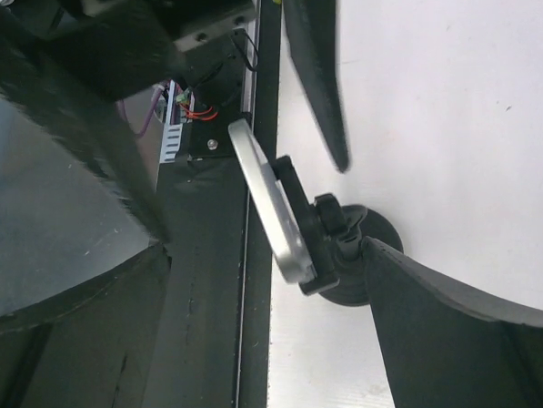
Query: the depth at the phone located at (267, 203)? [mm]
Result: Around 134 millimetres
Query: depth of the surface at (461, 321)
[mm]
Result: Around 74 millimetres
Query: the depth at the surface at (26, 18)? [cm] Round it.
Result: Around 61 centimetres
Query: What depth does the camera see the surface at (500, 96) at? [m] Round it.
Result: Around 0.41 metres
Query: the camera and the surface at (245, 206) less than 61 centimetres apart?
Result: Yes
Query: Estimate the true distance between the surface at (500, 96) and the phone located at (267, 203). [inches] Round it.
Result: Around 16 inches
